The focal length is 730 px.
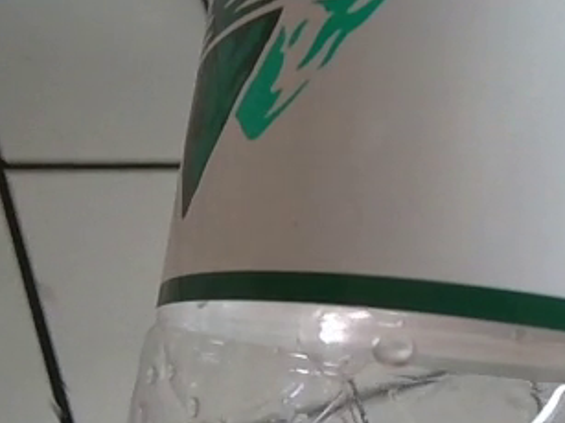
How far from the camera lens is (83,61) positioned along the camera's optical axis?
0.28 metres

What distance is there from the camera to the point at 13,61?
10.52 inches

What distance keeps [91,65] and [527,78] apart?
24.8 cm

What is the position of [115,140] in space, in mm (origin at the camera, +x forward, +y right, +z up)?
(270, -57, 24)

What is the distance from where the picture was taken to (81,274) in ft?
0.78

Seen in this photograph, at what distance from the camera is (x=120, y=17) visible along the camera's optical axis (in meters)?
0.30

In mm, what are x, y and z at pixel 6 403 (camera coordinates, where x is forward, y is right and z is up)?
(207, -75, -53)

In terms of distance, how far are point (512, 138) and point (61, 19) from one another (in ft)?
0.86

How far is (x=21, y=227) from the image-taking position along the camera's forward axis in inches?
9.32

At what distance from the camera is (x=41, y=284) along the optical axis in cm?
23.0

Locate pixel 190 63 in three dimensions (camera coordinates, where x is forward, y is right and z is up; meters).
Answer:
(0.308, -0.035, 0.058)

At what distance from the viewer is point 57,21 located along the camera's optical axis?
0.937 feet

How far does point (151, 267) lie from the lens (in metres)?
0.25

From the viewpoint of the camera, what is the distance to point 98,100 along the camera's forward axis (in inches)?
10.84
